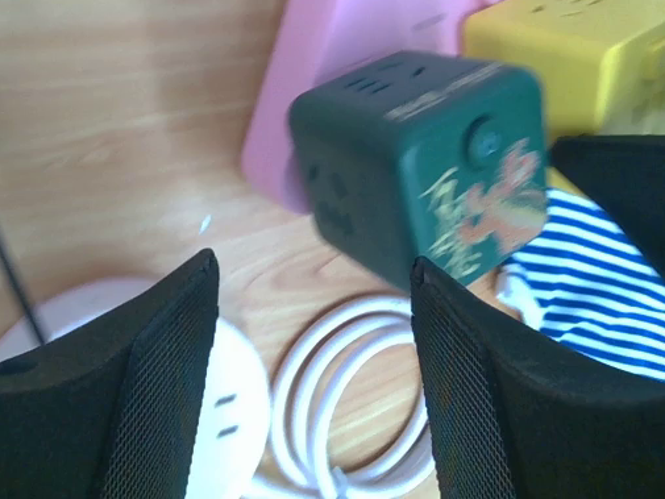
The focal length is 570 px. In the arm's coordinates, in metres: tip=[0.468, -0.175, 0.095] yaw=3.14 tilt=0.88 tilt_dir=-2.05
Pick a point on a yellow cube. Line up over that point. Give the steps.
Yellow cube: at (605, 37)
Where the gripper would land: (211, 213)
Error right in the image ≈ 0.098 m
Error up in the image ≈ 0.064 m
Image right, in the arm's axes = (cos(yaw), sin(yaw)) = (cos(3.14), sin(3.14)) = (-1.000, 0.002)
Image up, in the arm's axes = (-sin(yaw), cos(yaw)) = (-0.002, -1.000)
Move = error right × image right + error up × image up = 0.098 × (-1.000, 0.002) + 0.064 × (-0.002, -1.000) = (-0.098, -0.064) m
Target = tip + move = (0.468, -0.175) + (-0.098, -0.064) = (0.370, -0.239) m
Distance to move = √((-0.098)² + (-0.064)²) = 0.117 m
Lined up before the move (within 0.02 m)? 0.117 ≥ 0.02, so no
